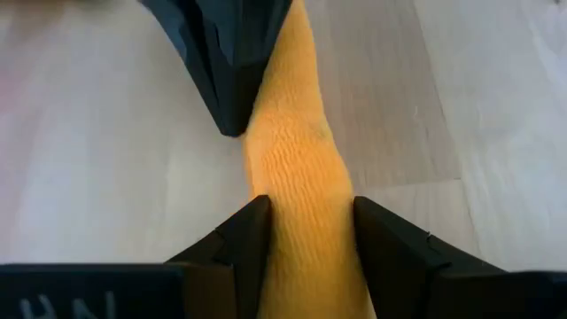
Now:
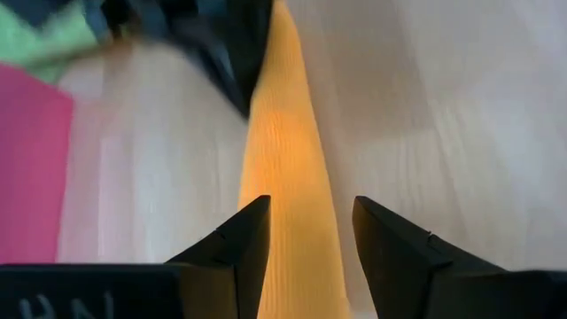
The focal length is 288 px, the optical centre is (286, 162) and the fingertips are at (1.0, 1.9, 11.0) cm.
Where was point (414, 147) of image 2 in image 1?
[434, 196]
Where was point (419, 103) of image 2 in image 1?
[442, 149]
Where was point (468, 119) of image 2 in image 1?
[497, 171]
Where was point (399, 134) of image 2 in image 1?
[415, 179]
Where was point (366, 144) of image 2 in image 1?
[375, 186]
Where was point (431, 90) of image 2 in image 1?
[458, 136]
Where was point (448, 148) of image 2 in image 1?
[475, 200]
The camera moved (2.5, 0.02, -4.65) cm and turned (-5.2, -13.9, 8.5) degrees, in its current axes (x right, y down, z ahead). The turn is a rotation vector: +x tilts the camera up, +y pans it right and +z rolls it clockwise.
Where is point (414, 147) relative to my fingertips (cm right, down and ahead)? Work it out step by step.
Same point in image 1: (434, 196)
Lens distortion: small
Corrected for the turn = (434, 196) rotated by (5.2, 13.9, -8.5) degrees = (538, 141)
Shift in x = 538 − 414 = 124 px
Pixels from centre = 538 − 286 = 252 px
Depth = (focal length × move right − pixels from centre × move ahead) / shift = (288 × 2.5 − 252 × (-4.65)) / 124 = (720 − (-1171.8)) / 124 = 1891.8 / 124 = 15.3 cm
Right of the camera = (x − centre x) × depth / focal length = (414 − 286) × 15.3 / 288 = 6.8 cm
Down from the camera = (y − centre y) × depth / focal length = (147 − 162) × 15.3 / 288 = -0.8 cm
From the fingertips = (right, down, depth) − fingertips = (6.8, -0.8, 15.3) − (1.0, 1.9, 11.0) = (5.8, -2.7, 4.3) cm
Between the fingers? no
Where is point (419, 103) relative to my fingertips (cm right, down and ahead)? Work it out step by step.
Same point in image 1: (442, 149)
Lens distortion: small
Corrected for the turn = (442, 149) rotated by (5.2, 13.9, -8.5) degrees = (544, 84)
Shift in x = 544 − 419 = 125 px
Pixels from centre = 544 − 286 = 258 px
Depth = (focal length × move right − pixels from centre × move ahead) / shift = (288 × 2.5 − 258 × (-4.65)) / 125 = (720 − (-1199.7)) / 125 = 1919.7 / 125 = 15.4 cm
Right of the camera = (x − centre x) × depth / focal length = (419 − 286) × 15.4 / 288 = 7.1 cm
Down from the camera = (y − centre y) × depth / focal length = (103 − 162) × 15.4 / 288 = -3.2 cm
From the fingertips = (right, down, depth) − fingertips = (7.1, -3.2, 15.4) − (1.0, 1.9, 11.0) = (6.1, -5.1, 4.4) cm
Between the fingers? no
